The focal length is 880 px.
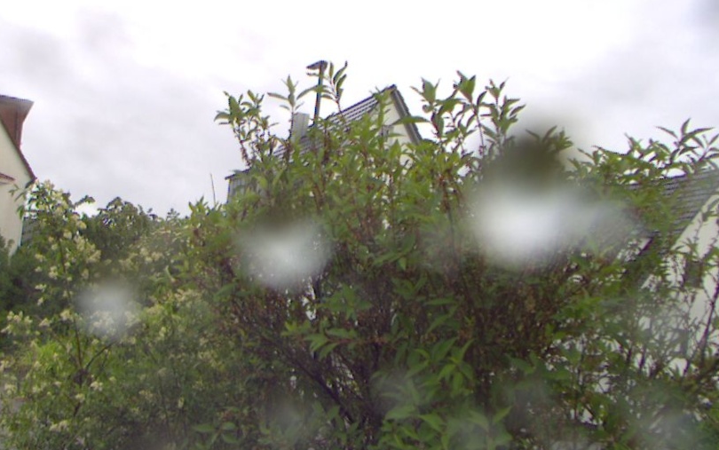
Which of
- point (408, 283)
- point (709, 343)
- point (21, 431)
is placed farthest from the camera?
point (21, 431)

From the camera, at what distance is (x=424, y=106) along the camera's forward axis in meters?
2.34

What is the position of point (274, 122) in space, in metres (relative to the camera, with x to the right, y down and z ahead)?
(-0.25, -0.28, 2.56)

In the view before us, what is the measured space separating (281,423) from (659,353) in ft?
3.53

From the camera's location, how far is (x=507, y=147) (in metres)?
2.21

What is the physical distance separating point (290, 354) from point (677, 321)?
3.59 feet

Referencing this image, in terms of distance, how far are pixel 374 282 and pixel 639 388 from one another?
3.01 ft

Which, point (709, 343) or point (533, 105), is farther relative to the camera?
point (709, 343)

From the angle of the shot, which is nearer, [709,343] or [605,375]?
[605,375]

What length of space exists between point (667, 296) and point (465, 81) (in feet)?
3.38

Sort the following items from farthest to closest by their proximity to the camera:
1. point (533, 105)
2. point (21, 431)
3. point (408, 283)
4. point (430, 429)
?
point (21, 431) → point (533, 105) → point (408, 283) → point (430, 429)

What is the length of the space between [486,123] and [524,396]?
0.63 m

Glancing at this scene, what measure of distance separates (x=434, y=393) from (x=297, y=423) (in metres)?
0.60

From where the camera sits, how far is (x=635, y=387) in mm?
2675

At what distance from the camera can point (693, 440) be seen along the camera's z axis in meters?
2.41

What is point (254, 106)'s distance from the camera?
255 cm

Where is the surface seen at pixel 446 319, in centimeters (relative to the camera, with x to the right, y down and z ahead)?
(21, 23, 226)

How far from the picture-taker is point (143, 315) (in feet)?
9.98

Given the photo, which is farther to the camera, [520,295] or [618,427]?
[618,427]

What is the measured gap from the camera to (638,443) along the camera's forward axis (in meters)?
2.59

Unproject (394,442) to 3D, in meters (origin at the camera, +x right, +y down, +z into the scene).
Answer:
(0.09, 0.58, 2.43)

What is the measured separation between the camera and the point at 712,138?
2753mm

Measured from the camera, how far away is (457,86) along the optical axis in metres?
2.33
